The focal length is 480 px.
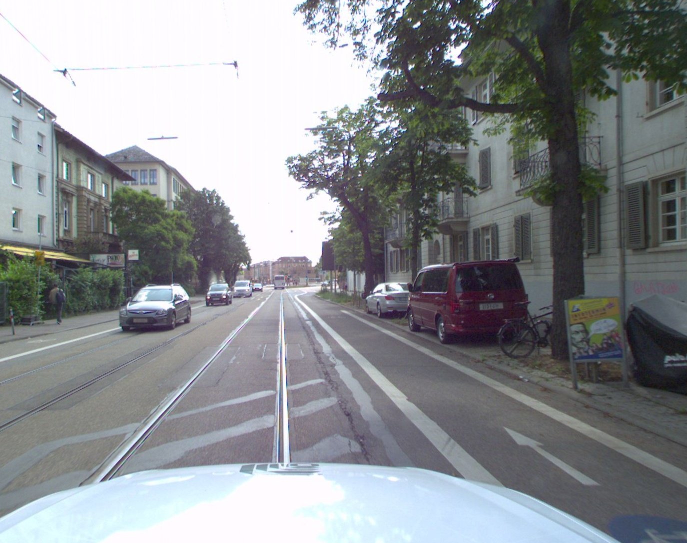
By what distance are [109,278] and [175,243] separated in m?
13.7

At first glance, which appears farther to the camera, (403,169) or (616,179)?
(403,169)

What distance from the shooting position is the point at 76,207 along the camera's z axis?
3742 cm

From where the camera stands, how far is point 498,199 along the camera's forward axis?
21672 millimetres

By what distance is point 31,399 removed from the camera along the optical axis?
19.1 feet

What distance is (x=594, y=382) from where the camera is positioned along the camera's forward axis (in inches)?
296

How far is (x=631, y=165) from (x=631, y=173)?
205mm

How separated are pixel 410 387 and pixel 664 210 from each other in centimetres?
973

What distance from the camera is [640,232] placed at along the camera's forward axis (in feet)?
44.4

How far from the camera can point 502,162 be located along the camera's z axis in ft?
69.8

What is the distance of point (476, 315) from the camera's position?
11.7m

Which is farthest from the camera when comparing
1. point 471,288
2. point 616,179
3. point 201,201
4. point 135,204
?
point 201,201

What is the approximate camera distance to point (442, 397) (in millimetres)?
6718

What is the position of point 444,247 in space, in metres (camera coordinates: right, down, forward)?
(5.37, -1.32, 28.34)

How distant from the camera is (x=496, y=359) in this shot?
968cm

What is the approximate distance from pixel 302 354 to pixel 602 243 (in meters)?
9.88

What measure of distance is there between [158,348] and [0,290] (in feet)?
38.0

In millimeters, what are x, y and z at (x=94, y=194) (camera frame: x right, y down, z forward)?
(-22447, -6827, 40648)

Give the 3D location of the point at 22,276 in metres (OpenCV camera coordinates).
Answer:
(-13.73, 0.20, 18.86)

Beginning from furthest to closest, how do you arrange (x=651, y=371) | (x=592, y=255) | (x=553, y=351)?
(x=592, y=255) → (x=553, y=351) → (x=651, y=371)

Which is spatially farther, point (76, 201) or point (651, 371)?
point (76, 201)

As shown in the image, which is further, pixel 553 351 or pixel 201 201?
pixel 201 201

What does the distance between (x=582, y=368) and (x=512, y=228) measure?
42.6ft
